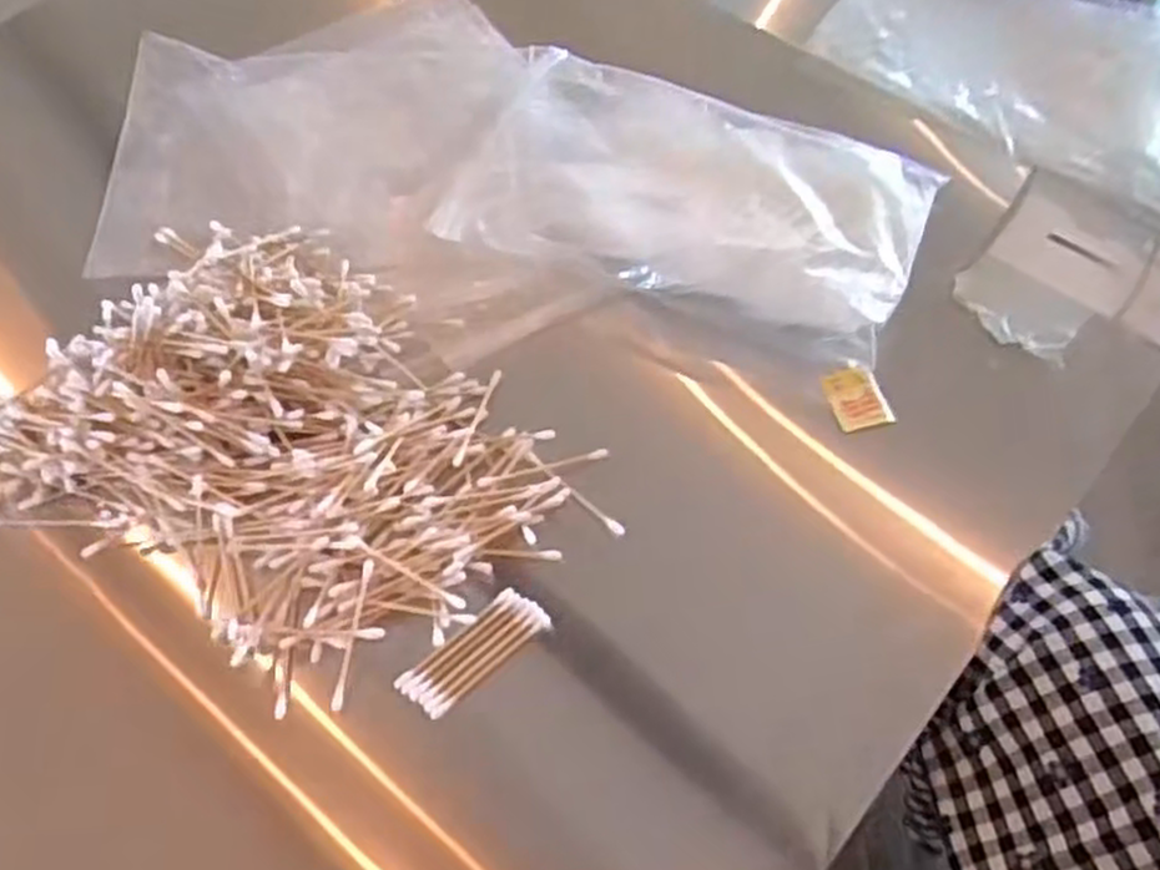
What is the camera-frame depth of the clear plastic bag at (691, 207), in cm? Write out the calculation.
Edges: (483, 134), (910, 275)
Real size across the line of sight ≈ 27.4 cm
Apparent size = sqrt((910 - 483)^2 + (275 - 134)^2) = 450 px
Focal length ≈ 960 px
Depth = focal length * real size / apparent size = 960 * 27.4 / 450 = 58.5 cm
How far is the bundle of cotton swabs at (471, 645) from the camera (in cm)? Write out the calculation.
Edges: (411, 701), (535, 602)
Real size across the line of sight ≈ 7.6 cm
Apparent size = sqrt((535 - 411)^2 + (701 - 602)^2) = 159 px
Depth = focal length * real size / apparent size = 960 * 7.6 / 159 = 45.9 cm
